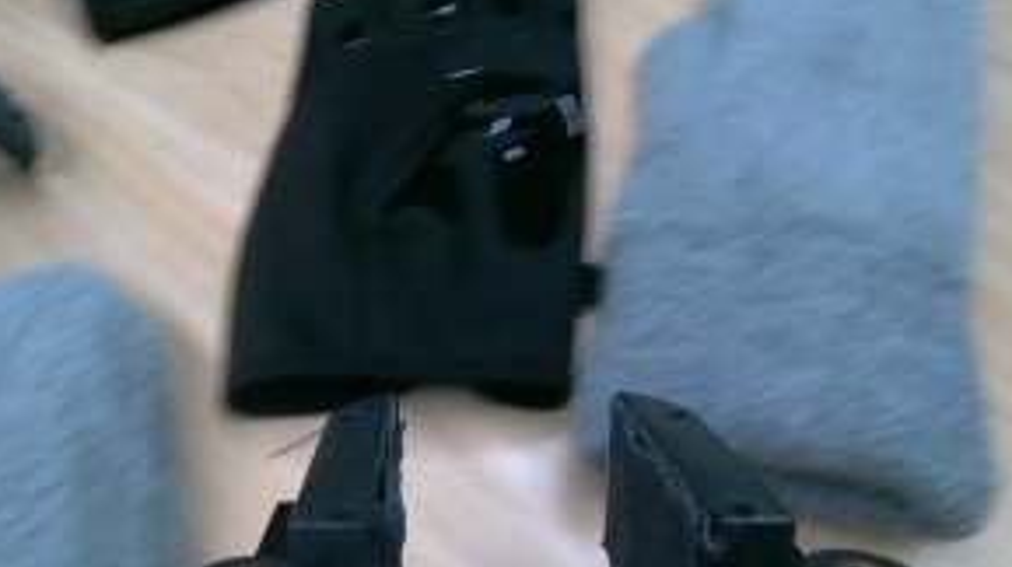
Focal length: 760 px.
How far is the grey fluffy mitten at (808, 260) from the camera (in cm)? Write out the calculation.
Physical size ≈ 8.1 cm
Edge pixels: (611, 260), (968, 260)
Size in the image = 968 − 611 = 357 px
Depth = focal length × physical size / size in the image = 760 × 8.1 / 357 = 17.2 cm
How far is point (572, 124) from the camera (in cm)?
23.0
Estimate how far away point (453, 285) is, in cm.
19.8
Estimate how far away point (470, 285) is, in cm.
19.8
